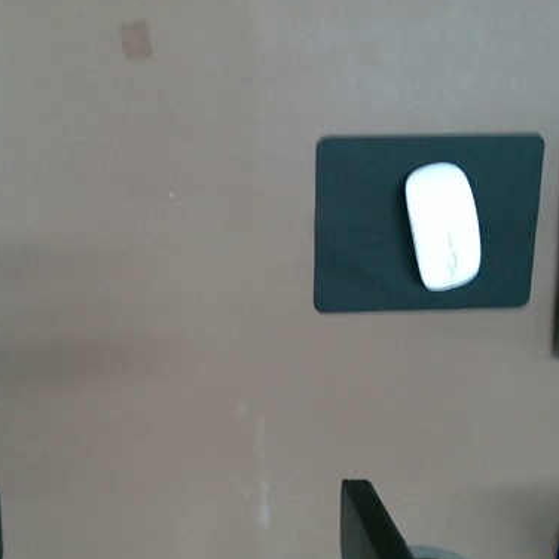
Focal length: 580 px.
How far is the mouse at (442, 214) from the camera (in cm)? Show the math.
Real size ≈ 11.5 cm
Edge pixels: (433, 164), (455, 287)
Size in pixels = sqrt((455 - 433)^2 + (287 - 164)^2) = 125 px
Distance = focal length * real size / size in pixels = 580 * 11.5 / 125 = 53.4 cm
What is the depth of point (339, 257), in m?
0.533
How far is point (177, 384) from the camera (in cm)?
55.7
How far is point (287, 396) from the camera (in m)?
0.564
